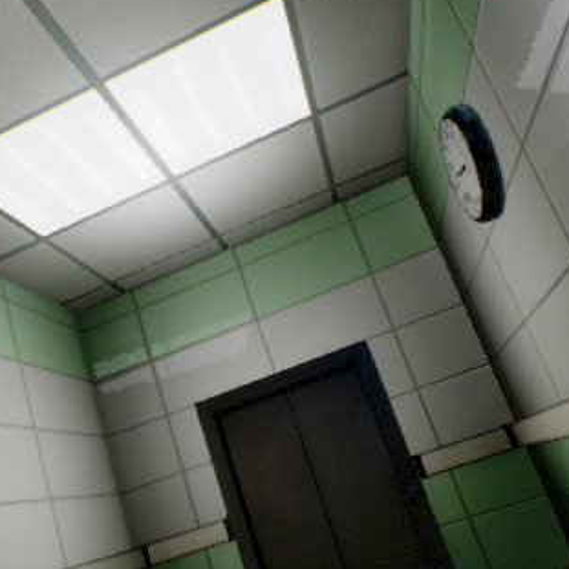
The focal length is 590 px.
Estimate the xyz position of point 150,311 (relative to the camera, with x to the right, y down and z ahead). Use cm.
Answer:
(-120, 28, 513)

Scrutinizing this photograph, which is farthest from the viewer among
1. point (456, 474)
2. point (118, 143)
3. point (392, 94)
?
point (456, 474)

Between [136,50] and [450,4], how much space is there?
142cm

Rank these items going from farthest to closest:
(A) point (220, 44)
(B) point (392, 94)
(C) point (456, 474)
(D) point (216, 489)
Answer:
(D) point (216, 489) > (C) point (456, 474) > (B) point (392, 94) > (A) point (220, 44)

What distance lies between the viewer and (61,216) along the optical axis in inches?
152

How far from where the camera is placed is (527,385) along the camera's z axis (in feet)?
11.9

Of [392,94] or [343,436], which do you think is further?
[343,436]

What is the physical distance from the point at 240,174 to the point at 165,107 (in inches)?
37.0

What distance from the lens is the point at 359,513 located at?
4390 mm

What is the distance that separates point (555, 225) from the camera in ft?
7.98

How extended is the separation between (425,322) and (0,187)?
313 centimetres

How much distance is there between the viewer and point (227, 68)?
3.25m

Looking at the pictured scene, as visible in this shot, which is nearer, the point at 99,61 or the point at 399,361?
the point at 99,61

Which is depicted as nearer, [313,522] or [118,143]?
[118,143]

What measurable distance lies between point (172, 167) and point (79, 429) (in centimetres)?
215

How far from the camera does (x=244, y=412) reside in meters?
4.80

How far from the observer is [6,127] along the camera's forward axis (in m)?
3.05

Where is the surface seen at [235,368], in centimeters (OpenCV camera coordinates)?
(-43, 73, 482)

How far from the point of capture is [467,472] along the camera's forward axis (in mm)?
4247

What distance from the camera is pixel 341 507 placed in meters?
4.43

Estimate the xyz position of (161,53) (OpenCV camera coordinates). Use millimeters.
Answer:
(-614, -1095, 3022)

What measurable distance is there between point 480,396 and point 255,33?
9.59 feet

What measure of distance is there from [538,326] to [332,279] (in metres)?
2.08
